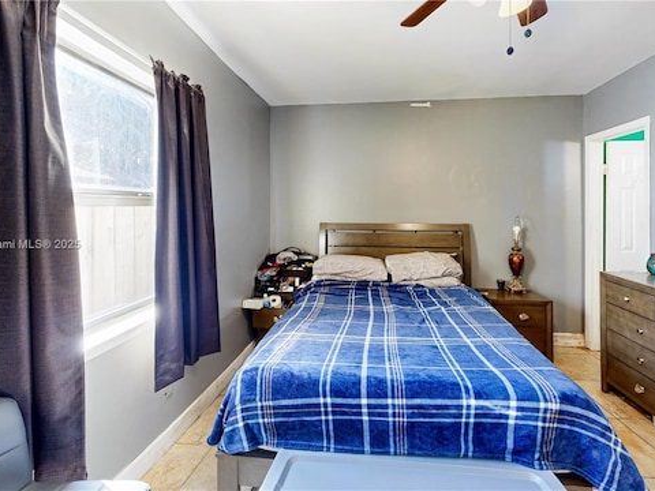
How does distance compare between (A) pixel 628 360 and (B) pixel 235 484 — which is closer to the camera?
(B) pixel 235 484

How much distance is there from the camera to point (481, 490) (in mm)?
1093

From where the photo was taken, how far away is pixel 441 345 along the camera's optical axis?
1832 mm

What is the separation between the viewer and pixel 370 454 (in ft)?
4.68

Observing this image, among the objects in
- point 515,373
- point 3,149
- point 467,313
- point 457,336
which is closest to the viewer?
point 3,149

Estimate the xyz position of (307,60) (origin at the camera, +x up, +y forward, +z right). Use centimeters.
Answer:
(139, 283, -14)

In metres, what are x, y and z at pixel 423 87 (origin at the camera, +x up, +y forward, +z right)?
(1.41, 3.32, 0.87)

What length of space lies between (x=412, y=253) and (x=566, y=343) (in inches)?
68.3

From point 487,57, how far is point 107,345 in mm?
2996

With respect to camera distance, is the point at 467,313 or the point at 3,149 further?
the point at 467,313

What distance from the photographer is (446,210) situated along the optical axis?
3667 millimetres

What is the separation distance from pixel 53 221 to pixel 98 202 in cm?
45

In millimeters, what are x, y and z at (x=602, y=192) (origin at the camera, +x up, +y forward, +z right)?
(487, 3361, 2557)

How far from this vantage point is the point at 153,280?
212 centimetres

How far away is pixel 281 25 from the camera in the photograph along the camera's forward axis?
2325 mm

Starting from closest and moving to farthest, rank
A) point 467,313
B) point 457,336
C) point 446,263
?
1. point 457,336
2. point 467,313
3. point 446,263

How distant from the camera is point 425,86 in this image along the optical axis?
328 centimetres

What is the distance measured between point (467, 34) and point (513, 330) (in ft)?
6.13

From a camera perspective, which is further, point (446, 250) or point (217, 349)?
point (446, 250)

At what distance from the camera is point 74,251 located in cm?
134

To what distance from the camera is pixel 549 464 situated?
4.38ft

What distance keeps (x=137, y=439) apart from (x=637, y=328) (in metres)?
2.97

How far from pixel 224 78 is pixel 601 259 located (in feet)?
12.0
